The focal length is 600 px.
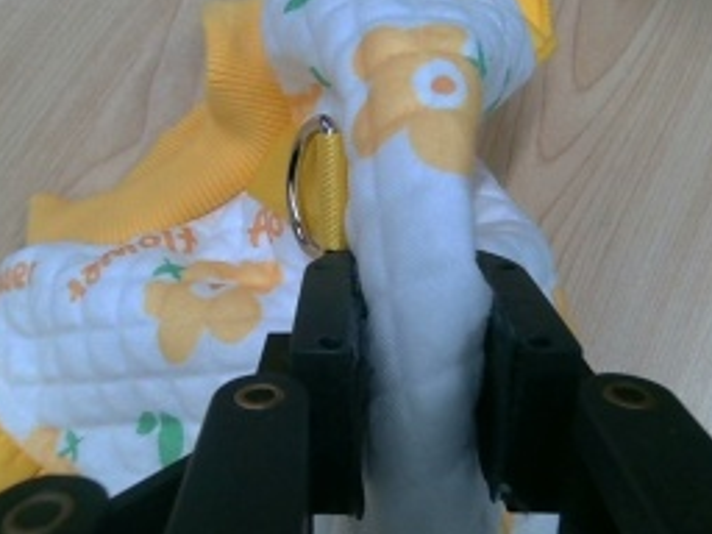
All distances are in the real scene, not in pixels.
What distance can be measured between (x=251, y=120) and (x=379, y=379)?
0.289 ft

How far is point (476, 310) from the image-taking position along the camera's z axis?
0.286 ft

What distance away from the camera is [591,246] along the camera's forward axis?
184mm

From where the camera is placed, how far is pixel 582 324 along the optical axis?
0.588 feet

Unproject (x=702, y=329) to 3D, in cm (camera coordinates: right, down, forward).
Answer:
(10.4, 1.9, 18.1)

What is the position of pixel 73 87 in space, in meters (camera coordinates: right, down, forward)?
(-0.087, -0.056, 0.184)

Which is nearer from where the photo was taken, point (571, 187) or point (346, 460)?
point (346, 460)

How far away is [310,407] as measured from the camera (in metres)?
0.075

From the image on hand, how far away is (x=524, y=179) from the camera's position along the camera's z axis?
18.7 centimetres

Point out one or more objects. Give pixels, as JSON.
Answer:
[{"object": "flowered white-and-yellow garment", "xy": [176, 310]}]

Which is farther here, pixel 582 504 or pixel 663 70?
pixel 663 70

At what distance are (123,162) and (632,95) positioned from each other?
0.162 meters

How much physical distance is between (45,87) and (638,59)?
189 mm

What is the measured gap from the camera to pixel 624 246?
18.5cm

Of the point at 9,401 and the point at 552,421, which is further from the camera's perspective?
the point at 9,401

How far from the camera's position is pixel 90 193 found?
178mm

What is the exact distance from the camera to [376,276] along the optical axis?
3.55 inches

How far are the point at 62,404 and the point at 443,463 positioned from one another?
3.97 inches
